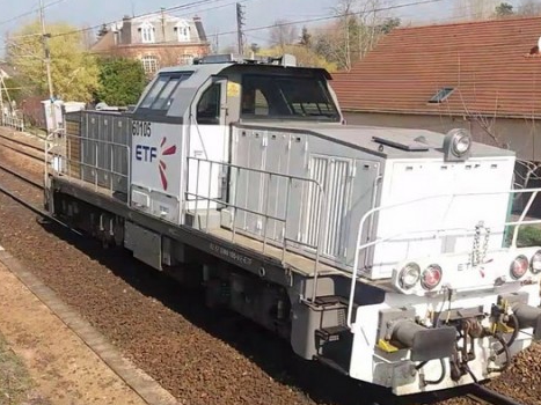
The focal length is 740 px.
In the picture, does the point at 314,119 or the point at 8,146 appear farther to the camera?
the point at 8,146

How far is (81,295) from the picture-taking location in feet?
35.4

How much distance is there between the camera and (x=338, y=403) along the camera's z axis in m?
7.08

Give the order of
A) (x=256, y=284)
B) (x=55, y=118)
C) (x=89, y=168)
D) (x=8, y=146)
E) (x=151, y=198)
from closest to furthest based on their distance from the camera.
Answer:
(x=256, y=284) < (x=151, y=198) < (x=89, y=168) < (x=55, y=118) < (x=8, y=146)

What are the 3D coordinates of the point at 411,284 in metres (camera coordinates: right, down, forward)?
(1.19, 0.69, 6.18)

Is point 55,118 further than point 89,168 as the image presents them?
Yes

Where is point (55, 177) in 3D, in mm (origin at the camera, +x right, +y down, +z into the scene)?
(-4213, -489, 14523)

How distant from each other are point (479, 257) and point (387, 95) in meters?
19.5

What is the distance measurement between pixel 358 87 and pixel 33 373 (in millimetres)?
21260

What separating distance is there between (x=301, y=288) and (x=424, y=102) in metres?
18.0

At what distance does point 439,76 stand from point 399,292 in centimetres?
1985

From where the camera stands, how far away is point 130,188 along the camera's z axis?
36.0 feet

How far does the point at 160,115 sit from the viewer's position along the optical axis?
32.5ft

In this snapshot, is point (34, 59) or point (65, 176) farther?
point (34, 59)

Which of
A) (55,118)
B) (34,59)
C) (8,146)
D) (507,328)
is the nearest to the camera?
(507,328)

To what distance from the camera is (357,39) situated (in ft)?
182

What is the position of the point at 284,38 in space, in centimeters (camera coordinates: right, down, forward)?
(133, -1554, 6955)

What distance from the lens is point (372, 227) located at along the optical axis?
6824 millimetres

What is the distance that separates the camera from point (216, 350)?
846 centimetres

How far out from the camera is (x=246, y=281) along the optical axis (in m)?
8.27

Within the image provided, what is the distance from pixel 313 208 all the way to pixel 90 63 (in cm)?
5339

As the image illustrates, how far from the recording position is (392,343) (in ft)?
20.7

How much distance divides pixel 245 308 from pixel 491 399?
2879 mm
